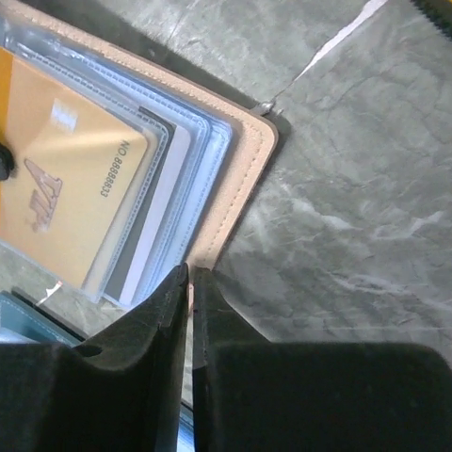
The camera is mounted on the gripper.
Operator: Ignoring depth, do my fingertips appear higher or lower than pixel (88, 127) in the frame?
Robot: Lower
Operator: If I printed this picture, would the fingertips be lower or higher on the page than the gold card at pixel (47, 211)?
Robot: Lower
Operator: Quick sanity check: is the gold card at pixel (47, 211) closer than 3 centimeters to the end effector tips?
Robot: No
